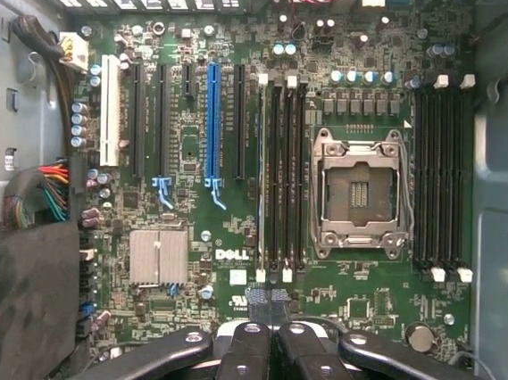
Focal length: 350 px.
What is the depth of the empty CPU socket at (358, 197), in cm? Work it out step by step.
Actual span ≈ 8.4 cm
Edges: (358, 248), (359, 140)
Apparent span = √((359 - 358)² + (248 - 140)²) = 108 px
Distance = focal length · actual span / apparent span = 350 · 8.4 / 108 = 27.2 cm
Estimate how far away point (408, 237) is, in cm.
27.6
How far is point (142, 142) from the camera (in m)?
0.282
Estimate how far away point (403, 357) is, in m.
0.079
